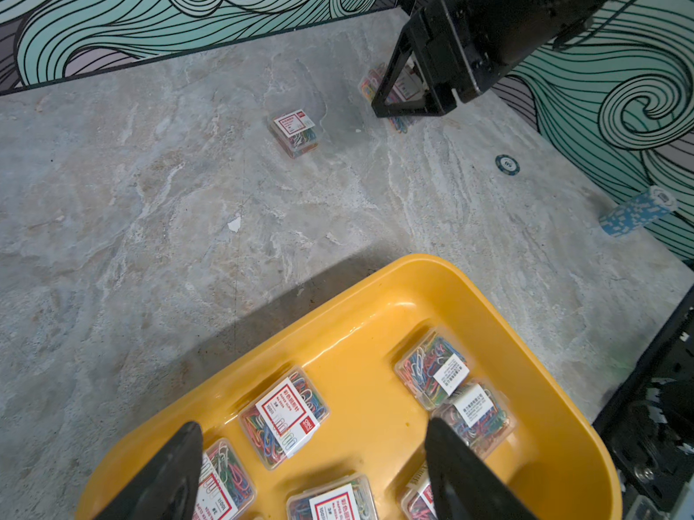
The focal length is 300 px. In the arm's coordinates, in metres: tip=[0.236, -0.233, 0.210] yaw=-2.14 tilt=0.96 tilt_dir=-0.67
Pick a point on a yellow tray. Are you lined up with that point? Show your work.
Yellow tray: at (349, 340)
Spot straight below the gripper: (285, 428)
Error right in the picture ≈ 0.064 m
Error up in the picture ≈ 0.074 m
Picture right, in the arm's axes = (cos(yaw), sin(yaw)) = (cos(-2.14), sin(-2.14)) = (-0.539, -0.842)
Picture up, in the arm's axes = (-sin(yaw), cos(yaw)) = (0.842, -0.539)
Move = error right · picture right + error up · picture up = 0.064 · (-0.539, -0.842) + 0.074 · (0.842, -0.539) = (0.028, -0.094) m
New position = tip + move = (0.236, -0.233) + (0.028, -0.094) = (0.264, -0.327) m
Length of the move = √(0.028² + (-0.094)²) = 0.098 m
Lined up (within 0.02 m)? 0.098 ≥ 0.02, so no
